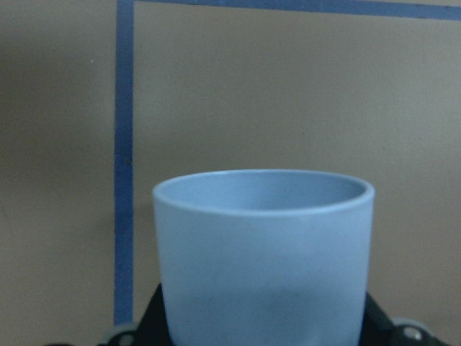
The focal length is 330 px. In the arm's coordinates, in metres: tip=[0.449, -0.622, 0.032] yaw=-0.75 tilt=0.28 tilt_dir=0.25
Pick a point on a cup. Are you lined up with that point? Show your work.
Cup: at (264, 248)
Where the gripper would land: (256, 294)
Gap right in the picture ≈ -0.005 m (measured in the arm's xy plane; from this camera angle, the point appears right of the landing spot)
Gap up in the picture ≈ 0.026 m
Picture right, in the arm's axes = (cos(yaw), sin(yaw)) = (cos(-0.75), sin(-0.75)) = (0.732, -0.682)
Picture up, in the arm's axes = (-sin(yaw), cos(yaw)) = (0.682, 0.732)
Move = gap right × picture right + gap up × picture up = -0.005 × (0.732, -0.682) + 0.026 × (0.682, 0.732) = (0.014, 0.022) m
Target = tip + move = (0.449, -0.622) + (0.014, 0.022) = (0.463, -0.600) m
Length of the move = √(0.014² + 0.022²) = 0.026 m
Lined up (within 0.02 m)? 0.026 ≥ 0.02, so no
